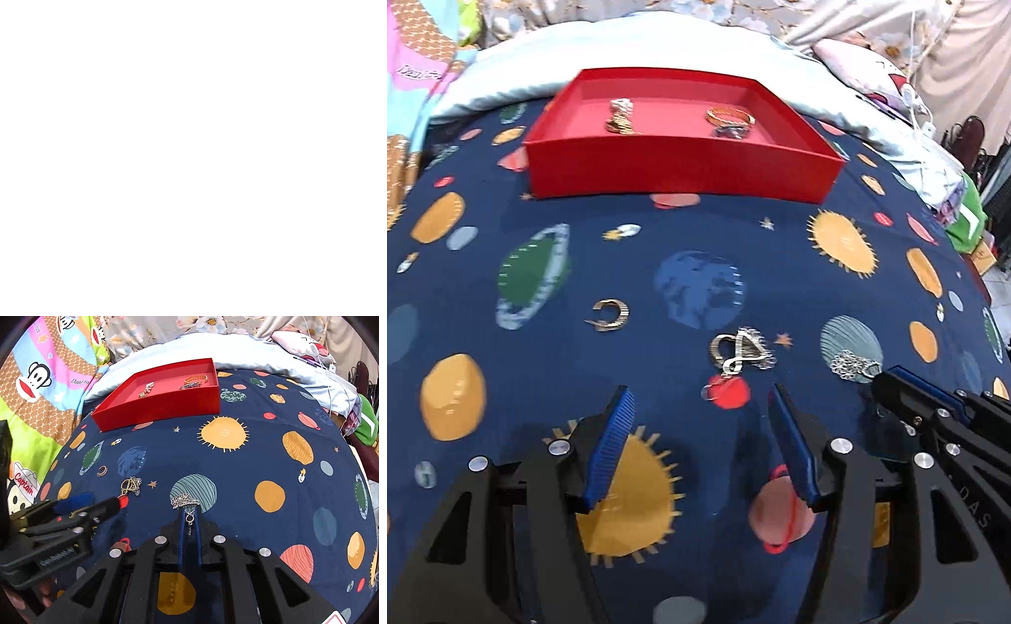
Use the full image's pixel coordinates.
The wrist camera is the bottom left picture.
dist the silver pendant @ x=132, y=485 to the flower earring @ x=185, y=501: 7.2 centimetres
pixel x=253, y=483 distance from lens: 14.3 centimetres
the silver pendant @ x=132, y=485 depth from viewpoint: 17.0 centimetres
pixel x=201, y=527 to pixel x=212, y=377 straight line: 36.6 centimetres
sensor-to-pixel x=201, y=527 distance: 9.3 centimetres
